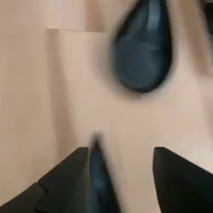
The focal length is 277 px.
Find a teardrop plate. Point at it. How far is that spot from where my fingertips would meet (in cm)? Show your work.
Where the fingertips would meet: at (123, 162), depth ≈ 11.0 cm
Teardrop plate: at (141, 38), depth ≈ 20.2 cm
Ahead = object depth − fingertip depth = 20.2 − 11.0 = 9.2 cm
Right of the fingertips ≈ 2.1 cm
Down from the fingertips ≈ -7.4 cm
Distance = √(ahead² + right² + down²) = √(9.2² + 2.1² + (-7.4)²) = 12.0 cm
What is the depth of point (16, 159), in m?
0.163
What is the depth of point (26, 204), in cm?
6.3
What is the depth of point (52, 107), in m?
0.178
